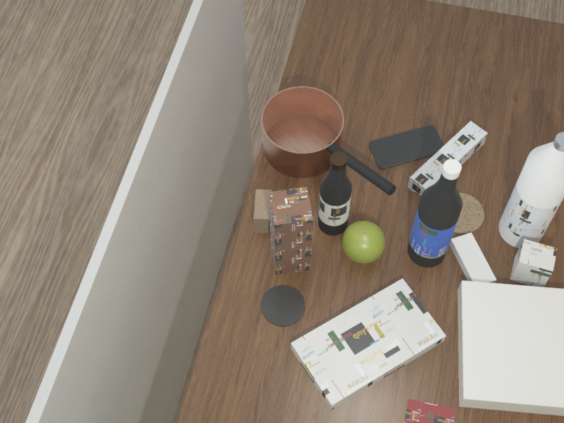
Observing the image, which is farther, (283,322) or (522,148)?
(522,148)

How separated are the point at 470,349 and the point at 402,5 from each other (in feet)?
2.907

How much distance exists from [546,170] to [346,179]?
0.352 metres

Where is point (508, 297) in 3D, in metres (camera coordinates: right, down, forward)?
(0.422, 0.161, 1.575)

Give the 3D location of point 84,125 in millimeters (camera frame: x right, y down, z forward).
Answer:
(-676, -294, 2903)

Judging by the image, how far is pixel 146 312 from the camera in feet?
6.134

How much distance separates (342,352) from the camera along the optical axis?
1541 millimetres

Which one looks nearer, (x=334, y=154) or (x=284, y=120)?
(x=334, y=154)

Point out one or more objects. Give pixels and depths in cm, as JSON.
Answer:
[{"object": "coaster", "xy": [283, 305], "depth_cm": 161.4}, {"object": "bottle", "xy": [436, 218], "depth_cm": 149.8}]

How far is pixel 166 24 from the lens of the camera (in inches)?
123.51

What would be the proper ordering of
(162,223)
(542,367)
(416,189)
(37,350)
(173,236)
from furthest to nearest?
(37,350)
(173,236)
(162,223)
(416,189)
(542,367)

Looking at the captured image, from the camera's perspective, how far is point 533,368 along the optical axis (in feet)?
4.939

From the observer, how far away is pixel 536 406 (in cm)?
147.7

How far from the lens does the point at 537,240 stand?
1661 millimetres

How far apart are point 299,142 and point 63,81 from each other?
4.858 ft

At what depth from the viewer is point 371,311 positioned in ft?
5.185

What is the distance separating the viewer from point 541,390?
58.44 inches

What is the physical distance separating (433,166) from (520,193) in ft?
0.738
